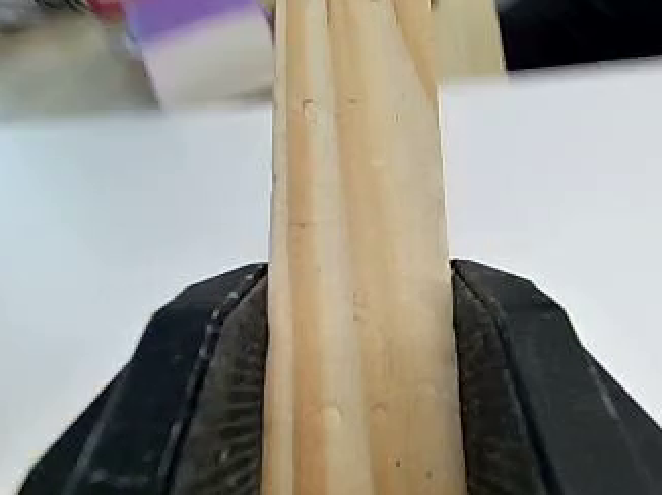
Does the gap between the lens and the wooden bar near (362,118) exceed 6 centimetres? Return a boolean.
true
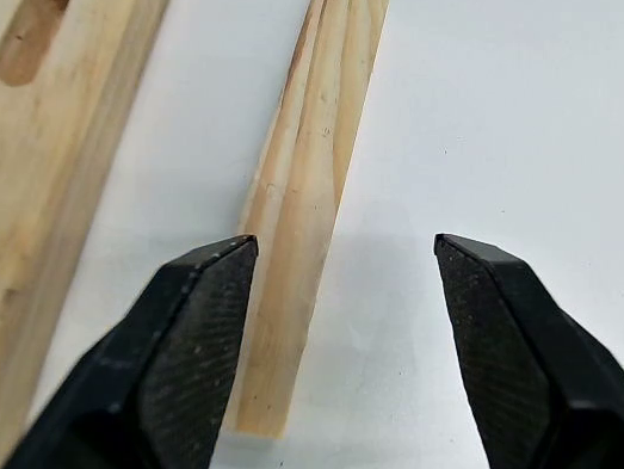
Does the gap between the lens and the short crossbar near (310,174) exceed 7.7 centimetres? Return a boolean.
true
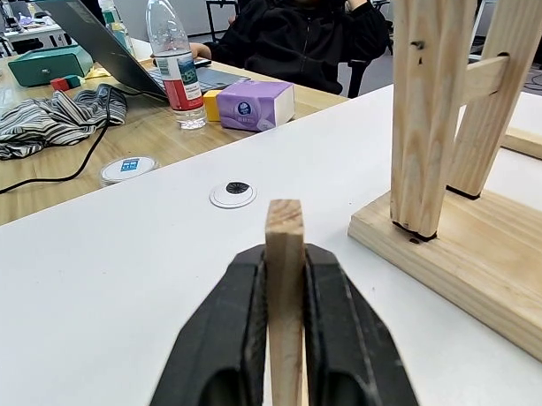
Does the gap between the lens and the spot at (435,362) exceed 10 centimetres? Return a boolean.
true
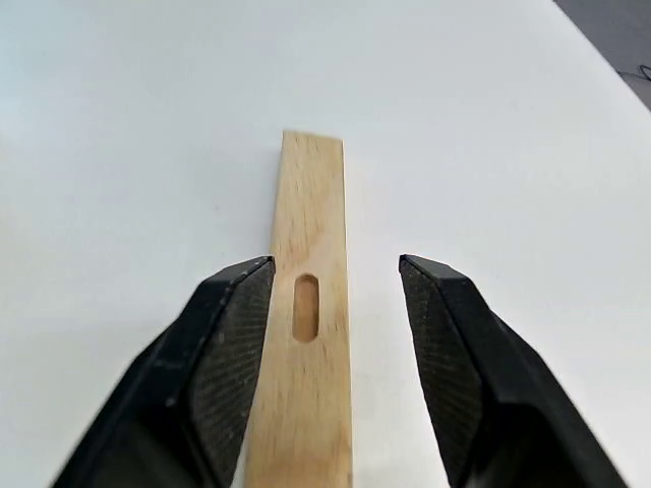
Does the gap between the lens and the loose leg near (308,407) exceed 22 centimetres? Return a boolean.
false
